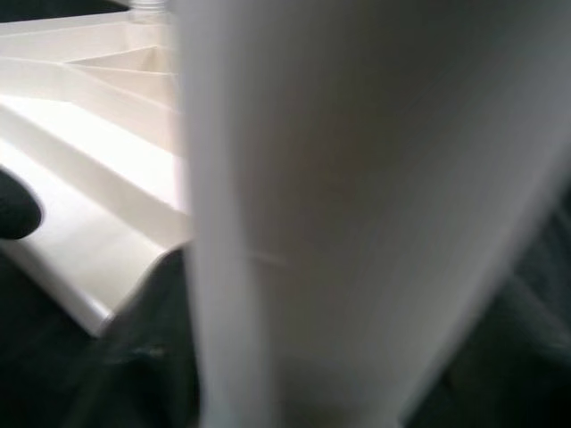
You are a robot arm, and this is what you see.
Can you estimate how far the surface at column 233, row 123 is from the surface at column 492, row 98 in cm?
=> 4.9 cm
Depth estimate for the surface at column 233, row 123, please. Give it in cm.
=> 7.8 cm
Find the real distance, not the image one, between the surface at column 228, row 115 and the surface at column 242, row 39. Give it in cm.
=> 1.9 cm
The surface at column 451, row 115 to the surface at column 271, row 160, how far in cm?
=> 2.7 cm
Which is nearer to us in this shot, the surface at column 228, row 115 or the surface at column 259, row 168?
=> the surface at column 259, row 168
